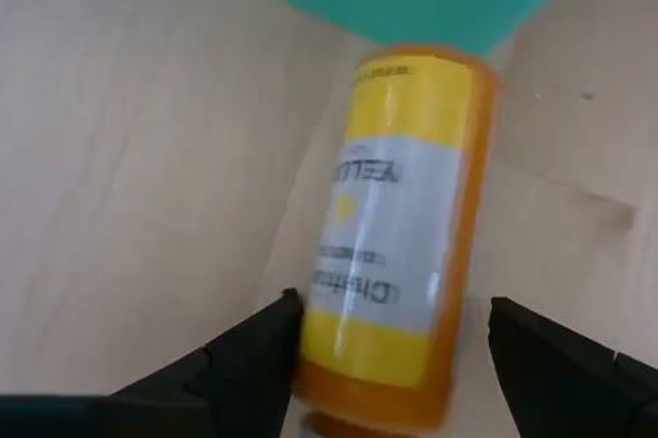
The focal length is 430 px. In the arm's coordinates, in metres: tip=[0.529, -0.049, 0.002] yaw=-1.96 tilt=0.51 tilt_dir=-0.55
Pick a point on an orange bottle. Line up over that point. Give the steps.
Orange bottle: pixel (389, 223)
Where the gripper would land: (393, 314)
Offset right in the picture ≈ -0.005 m
Offset up in the picture ≈ 0.017 m
Picture right, in the arm's axes = (cos(yaw), sin(yaw)) = (cos(-1.96), sin(-1.96)) = (-0.379, -0.925)
Picture up, in the arm's axes = (-sin(yaw), cos(yaw)) = (0.925, -0.379)
Move = offset right × picture right + offset up × picture up = -0.005 × (-0.379, -0.925) + 0.017 × (0.925, -0.379) = (0.018, -0.002) m
New position = tip + move = (0.529, -0.049) + (0.018, -0.002) = (0.547, -0.051) m
Length of the move = √(0.018² + (-0.002)²) = 0.018 m
Already lined up (within 0.02 m)? 0.018 < 0.02, so yes
